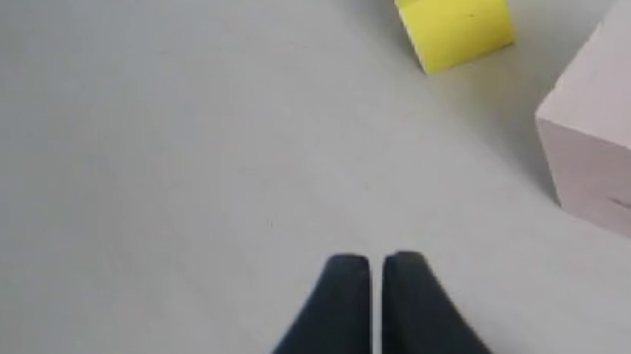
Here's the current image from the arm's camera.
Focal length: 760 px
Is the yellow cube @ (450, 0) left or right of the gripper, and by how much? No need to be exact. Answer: Probably 5 cm right.
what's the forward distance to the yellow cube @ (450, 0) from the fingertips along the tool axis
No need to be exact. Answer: Around 34 cm to go.
